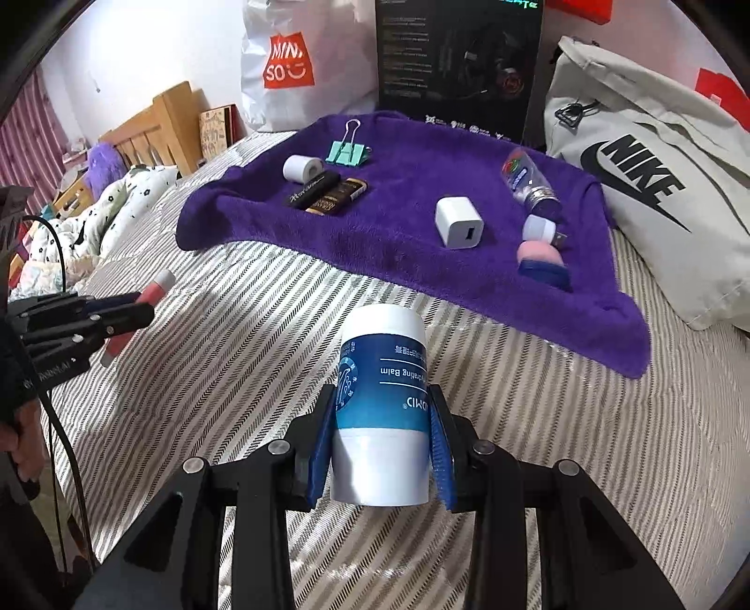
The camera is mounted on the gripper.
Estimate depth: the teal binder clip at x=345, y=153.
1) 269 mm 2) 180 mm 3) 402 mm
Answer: 1
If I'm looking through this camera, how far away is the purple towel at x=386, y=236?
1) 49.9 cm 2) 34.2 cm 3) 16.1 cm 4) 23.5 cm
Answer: 3
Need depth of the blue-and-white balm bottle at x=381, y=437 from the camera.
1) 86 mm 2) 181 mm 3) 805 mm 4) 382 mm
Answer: 1
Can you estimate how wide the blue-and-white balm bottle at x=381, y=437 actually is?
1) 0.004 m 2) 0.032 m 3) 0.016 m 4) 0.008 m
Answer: 2
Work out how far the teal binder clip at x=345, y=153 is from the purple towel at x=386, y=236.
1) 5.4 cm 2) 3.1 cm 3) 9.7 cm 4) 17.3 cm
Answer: 4
